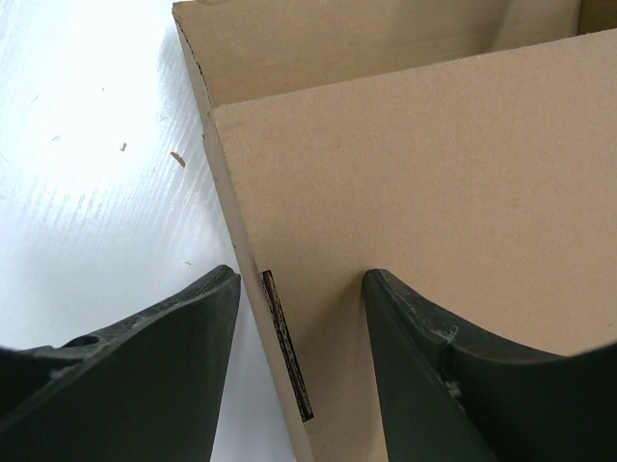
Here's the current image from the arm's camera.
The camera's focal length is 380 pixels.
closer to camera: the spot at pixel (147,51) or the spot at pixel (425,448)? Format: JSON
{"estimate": "spot at pixel (425,448)"}
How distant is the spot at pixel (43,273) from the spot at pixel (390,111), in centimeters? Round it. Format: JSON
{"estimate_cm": 17}
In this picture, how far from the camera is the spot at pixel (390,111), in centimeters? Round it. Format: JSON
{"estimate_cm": 14}
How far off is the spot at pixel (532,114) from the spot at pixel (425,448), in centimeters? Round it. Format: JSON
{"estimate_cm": 15}
